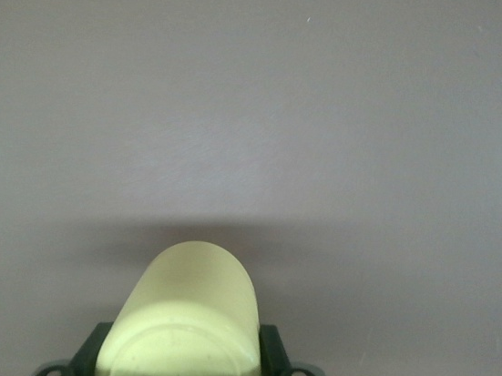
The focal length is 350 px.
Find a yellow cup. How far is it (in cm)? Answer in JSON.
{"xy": [179, 366], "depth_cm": 11.1}
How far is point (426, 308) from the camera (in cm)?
24.1
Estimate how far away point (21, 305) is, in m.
0.24
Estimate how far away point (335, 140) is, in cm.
23.8
